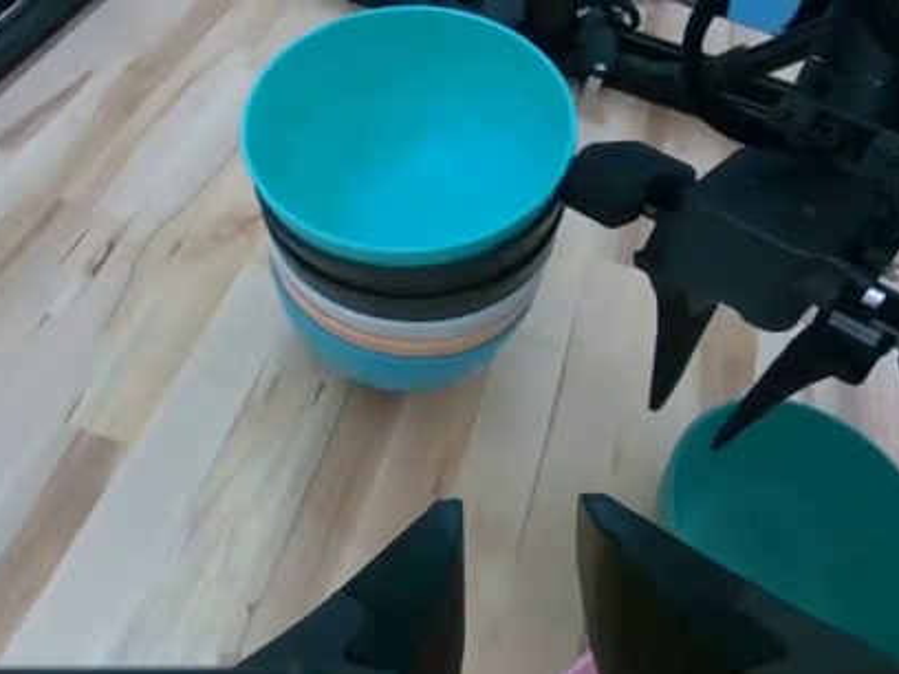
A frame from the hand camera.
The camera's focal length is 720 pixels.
Input: Is the gripper to the right or left of the cyan bowl seen at (794, 505) in the image?
Output: Left
Input: Seen in this image, does the gripper lie left or right of the black bowl seen at (437, 278)?
Output: Right
Input: Which horizontal direction, as seen in the wrist camera image, should the cyan-blue bowl seen at (408, 113) be moved so it's aligned with the gripper?
Output: Right
Input: As seen in the frame, should the black bowl seen at (437, 278) be carried up or down to reach the cyan bowl seen at (794, 505)?
Output: Down
Input: down or up in the image to bring the gripper closer to the cyan-blue bowl seen at (408, 113)?
Output: Up
